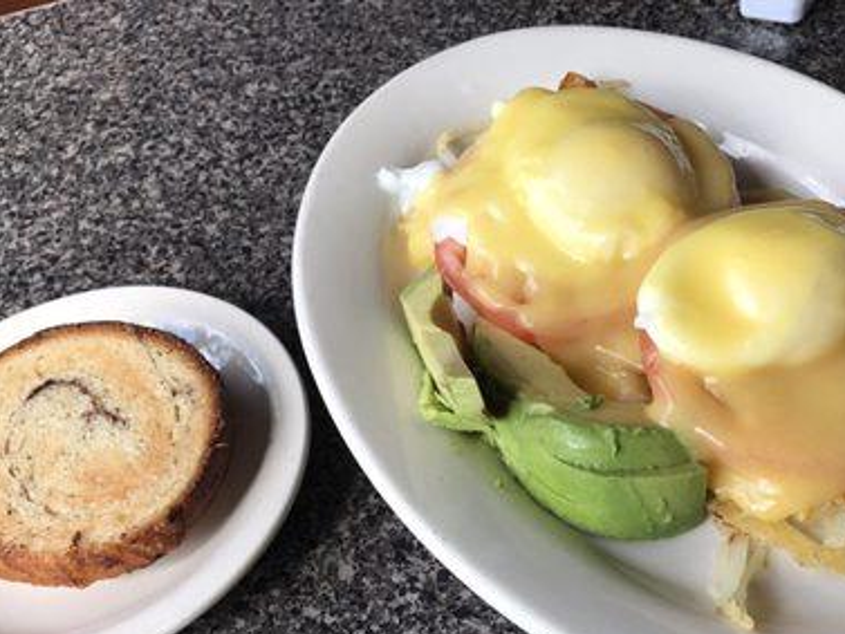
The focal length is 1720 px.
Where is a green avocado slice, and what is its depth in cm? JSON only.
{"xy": [552, 429], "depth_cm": 47.8}
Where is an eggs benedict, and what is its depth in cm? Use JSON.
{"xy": [695, 343], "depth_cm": 47.4}
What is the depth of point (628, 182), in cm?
50.2
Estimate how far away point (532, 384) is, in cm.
49.7
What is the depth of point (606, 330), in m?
0.502
